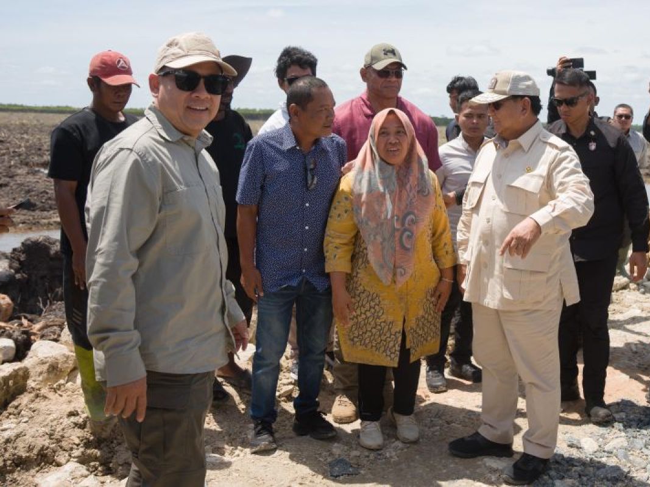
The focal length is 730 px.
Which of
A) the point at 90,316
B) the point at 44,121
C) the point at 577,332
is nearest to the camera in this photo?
the point at 90,316

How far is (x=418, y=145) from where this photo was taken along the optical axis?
4234 mm

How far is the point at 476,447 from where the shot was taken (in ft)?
13.9

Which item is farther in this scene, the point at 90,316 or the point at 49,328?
the point at 49,328

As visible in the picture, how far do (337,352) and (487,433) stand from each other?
1.16 m

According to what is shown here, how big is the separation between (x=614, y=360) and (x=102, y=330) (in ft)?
15.8

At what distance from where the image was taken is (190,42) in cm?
281

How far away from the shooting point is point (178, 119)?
9.12ft

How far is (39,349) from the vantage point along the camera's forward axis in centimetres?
564

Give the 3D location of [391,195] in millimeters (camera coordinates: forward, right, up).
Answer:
(4159, 380, 274)

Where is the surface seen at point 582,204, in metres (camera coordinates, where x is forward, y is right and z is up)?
(3.67, 1.31, 0.20)

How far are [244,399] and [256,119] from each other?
227 feet

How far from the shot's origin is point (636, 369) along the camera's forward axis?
588 cm

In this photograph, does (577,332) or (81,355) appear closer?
(81,355)

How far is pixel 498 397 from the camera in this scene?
4266 millimetres

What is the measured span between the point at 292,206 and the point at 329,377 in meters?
1.82

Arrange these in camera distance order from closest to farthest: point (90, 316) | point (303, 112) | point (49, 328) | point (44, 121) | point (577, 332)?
point (90, 316) → point (303, 112) → point (577, 332) → point (49, 328) → point (44, 121)

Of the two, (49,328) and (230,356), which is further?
(49,328)

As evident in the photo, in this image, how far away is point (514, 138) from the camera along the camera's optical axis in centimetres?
402

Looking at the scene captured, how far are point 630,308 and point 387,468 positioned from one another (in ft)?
15.5

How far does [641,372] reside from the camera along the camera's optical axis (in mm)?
5824

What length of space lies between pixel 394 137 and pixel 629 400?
8.91 feet

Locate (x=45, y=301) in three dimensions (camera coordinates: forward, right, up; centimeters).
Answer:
(834, -318, -66)
